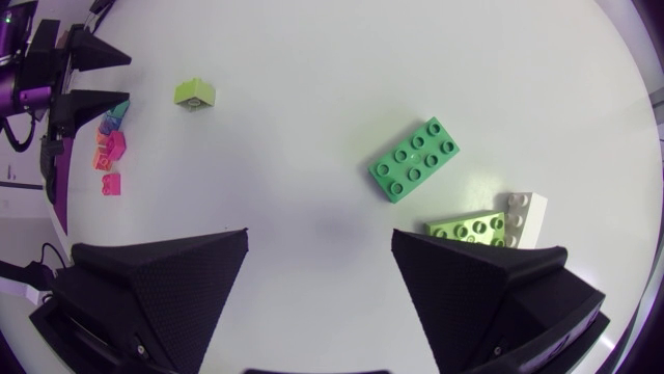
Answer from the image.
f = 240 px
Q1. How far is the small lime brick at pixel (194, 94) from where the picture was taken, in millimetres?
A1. Approximately 186 millimetres.

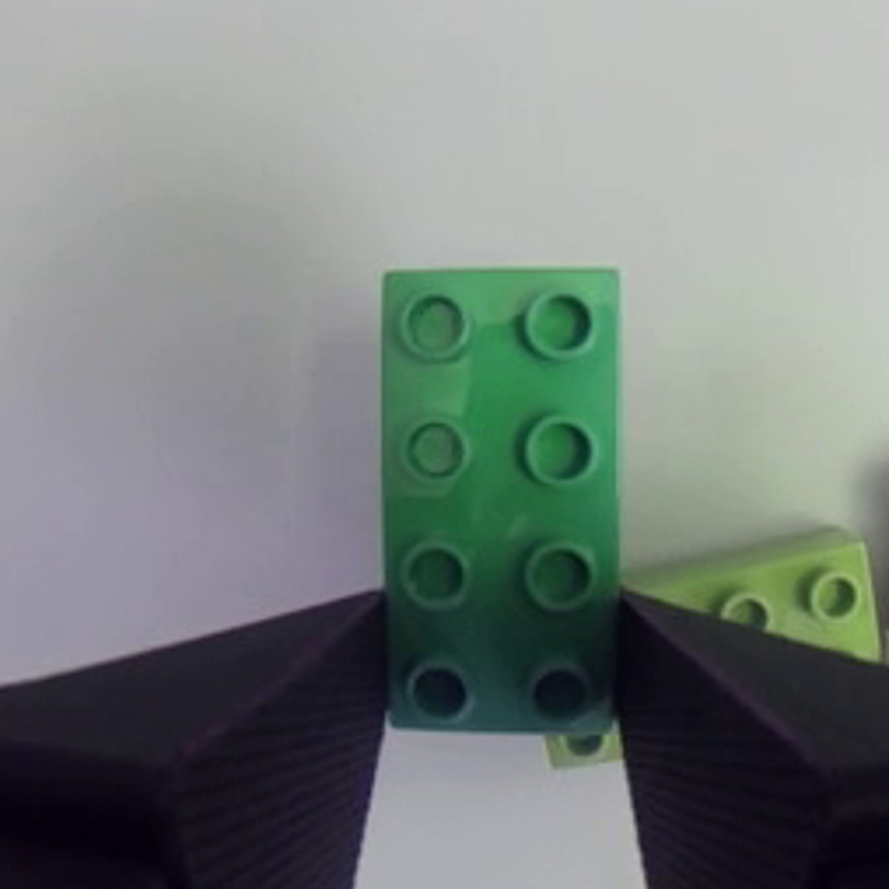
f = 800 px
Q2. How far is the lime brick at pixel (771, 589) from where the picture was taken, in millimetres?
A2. Approximately 129 millimetres.

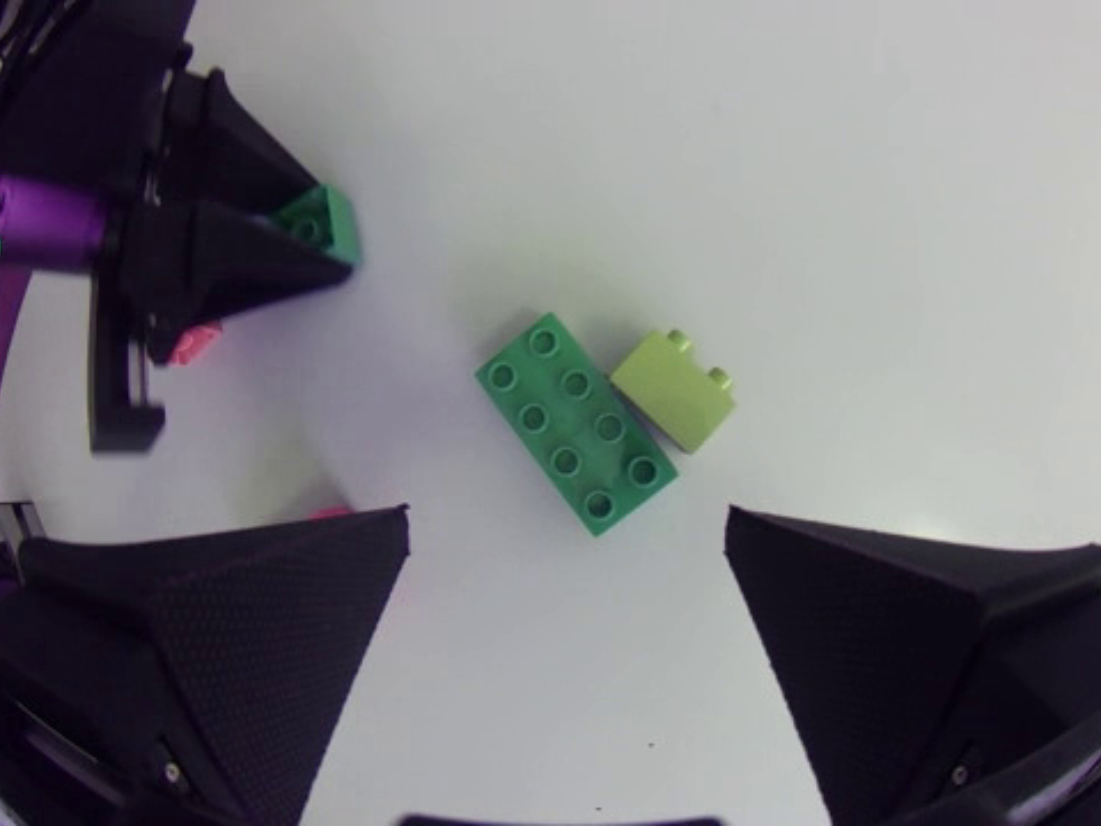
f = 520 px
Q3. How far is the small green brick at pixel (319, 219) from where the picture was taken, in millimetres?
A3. Approximately 177 millimetres.

